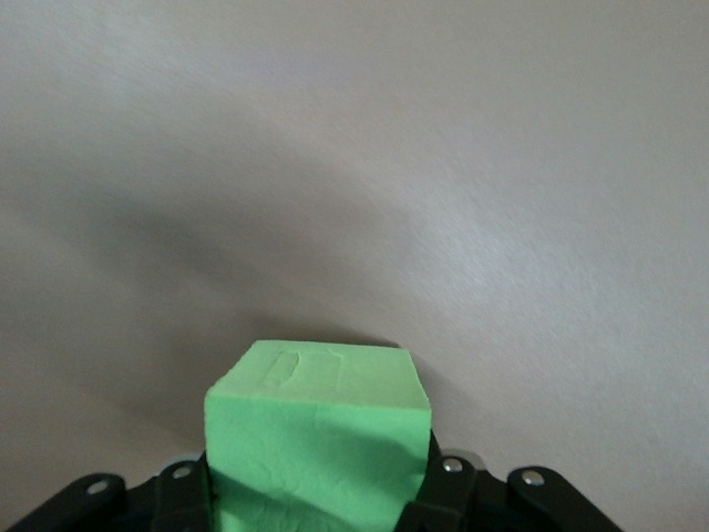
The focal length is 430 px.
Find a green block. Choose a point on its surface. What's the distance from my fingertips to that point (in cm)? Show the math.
Where the fingertips would meet: pixel (329, 423), depth ≈ 16.4 cm
Green block: pixel (318, 427), depth ≈ 11.1 cm
Forward = object depth − fingertip depth = 11.1 − 16.4 = -5.3 cm
Right of the fingertips ≈ 0.1 cm
Down from the fingertips ≈ -1.8 cm
Straight-line distance = √(forward² + right² + down²) = √((-5.3)² + 0.1² + (-1.8)²) = 5.6 cm
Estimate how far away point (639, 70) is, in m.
0.163
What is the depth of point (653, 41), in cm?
16.2
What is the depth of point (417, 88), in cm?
16.3
